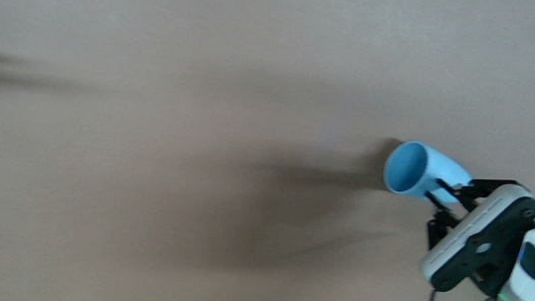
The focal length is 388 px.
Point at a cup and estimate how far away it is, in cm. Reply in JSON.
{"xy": [416, 170], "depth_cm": 54.7}
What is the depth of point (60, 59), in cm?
45.3
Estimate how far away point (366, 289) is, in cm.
68.2
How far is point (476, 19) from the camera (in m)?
0.521
